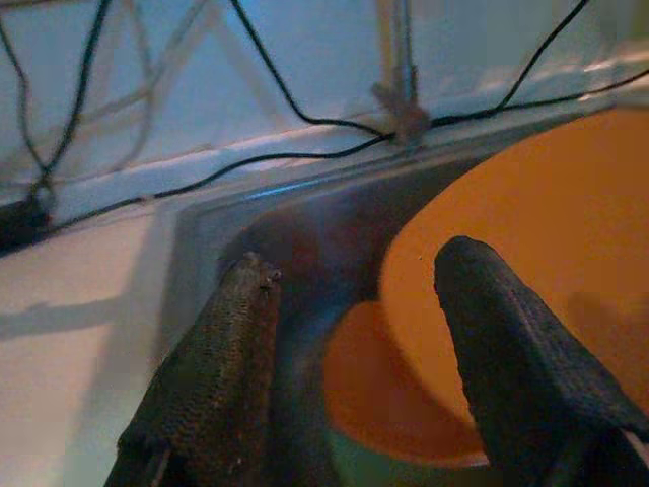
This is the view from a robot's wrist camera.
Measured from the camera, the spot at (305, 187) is 16.6 inches away.
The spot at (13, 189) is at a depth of 16.0 inches.
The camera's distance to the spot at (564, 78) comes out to 21.1 inches.
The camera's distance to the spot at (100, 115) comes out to 16.2 inches.
